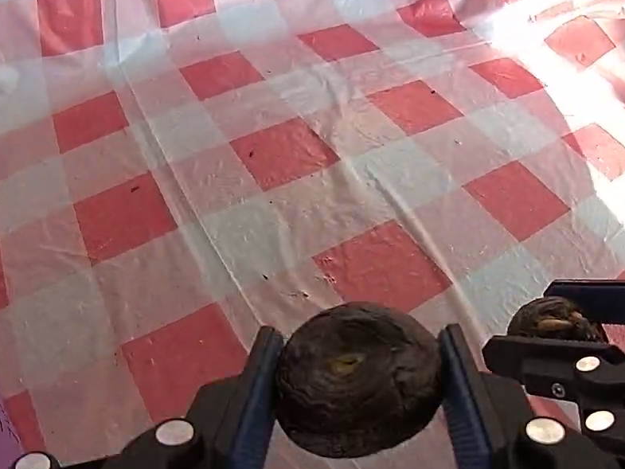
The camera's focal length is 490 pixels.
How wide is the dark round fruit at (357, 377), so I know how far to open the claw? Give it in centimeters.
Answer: 4
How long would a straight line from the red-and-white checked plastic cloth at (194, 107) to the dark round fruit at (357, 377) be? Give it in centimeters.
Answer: 30
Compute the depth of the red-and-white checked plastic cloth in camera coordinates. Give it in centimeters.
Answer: 34
